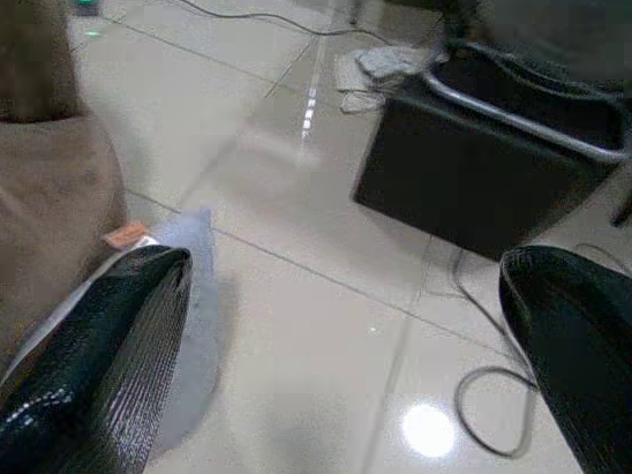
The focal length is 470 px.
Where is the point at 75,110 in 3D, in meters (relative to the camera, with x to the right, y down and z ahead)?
(-0.332, -0.175, 0.632)

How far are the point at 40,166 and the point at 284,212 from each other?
20.63 inches

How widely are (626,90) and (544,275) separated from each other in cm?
84.8

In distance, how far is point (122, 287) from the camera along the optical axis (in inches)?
2.93

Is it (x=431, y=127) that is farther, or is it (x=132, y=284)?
(x=431, y=127)

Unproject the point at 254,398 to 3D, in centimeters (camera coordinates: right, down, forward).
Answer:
(-10.5, 27.4, 79.7)

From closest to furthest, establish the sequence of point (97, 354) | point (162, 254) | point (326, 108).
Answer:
point (97, 354) → point (162, 254) → point (326, 108)

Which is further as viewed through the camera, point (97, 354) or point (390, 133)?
point (390, 133)

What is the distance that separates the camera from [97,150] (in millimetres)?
612

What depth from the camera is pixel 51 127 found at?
606 mm

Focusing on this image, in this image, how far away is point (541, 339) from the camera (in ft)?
0.29

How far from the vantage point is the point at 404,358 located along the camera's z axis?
871 millimetres

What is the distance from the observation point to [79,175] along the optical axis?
577 mm

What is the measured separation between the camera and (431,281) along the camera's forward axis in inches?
37.95

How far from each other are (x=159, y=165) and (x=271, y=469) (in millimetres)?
667

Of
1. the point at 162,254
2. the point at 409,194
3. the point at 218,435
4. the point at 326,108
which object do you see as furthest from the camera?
the point at 326,108

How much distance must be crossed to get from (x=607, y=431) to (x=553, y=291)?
2.3cm

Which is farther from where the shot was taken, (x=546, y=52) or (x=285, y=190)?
(x=285, y=190)

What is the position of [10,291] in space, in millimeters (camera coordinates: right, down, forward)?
(-317, 56, 480)

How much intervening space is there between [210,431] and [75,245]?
39.0 centimetres

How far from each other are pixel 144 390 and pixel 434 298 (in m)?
0.91

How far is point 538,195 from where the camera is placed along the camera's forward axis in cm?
85.4

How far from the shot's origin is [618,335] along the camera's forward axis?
6.8 centimetres
